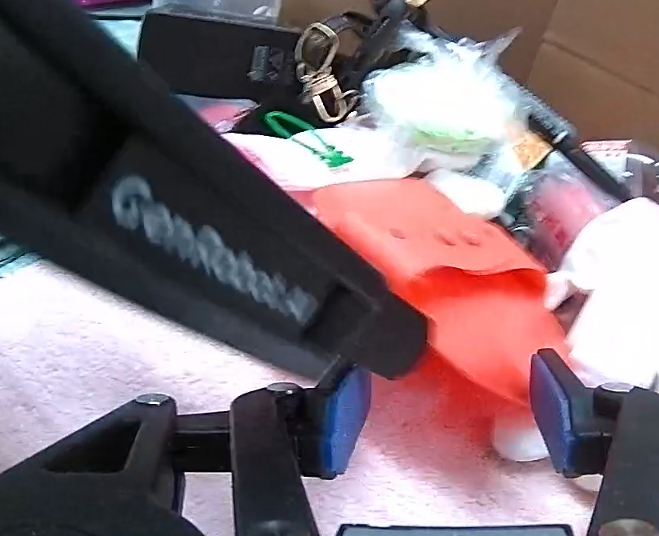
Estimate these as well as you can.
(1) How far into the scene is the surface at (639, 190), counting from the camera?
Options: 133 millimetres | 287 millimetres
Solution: 287 millimetres
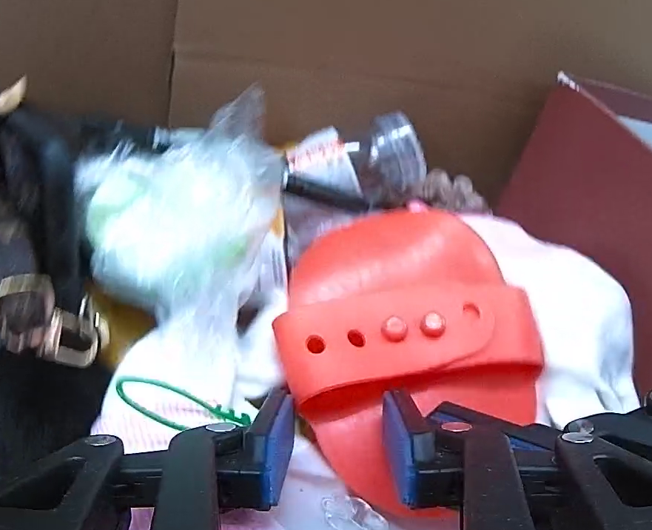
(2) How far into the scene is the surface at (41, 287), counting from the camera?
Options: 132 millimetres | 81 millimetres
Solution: 132 millimetres
